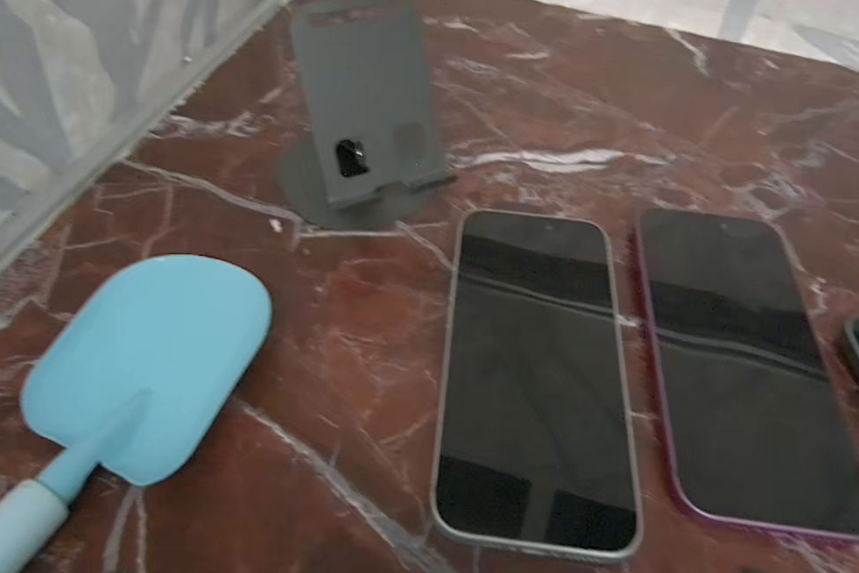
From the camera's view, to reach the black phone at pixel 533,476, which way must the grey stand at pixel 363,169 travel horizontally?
Right.
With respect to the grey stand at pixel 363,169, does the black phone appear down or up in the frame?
Down.
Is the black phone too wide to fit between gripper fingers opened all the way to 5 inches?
No.
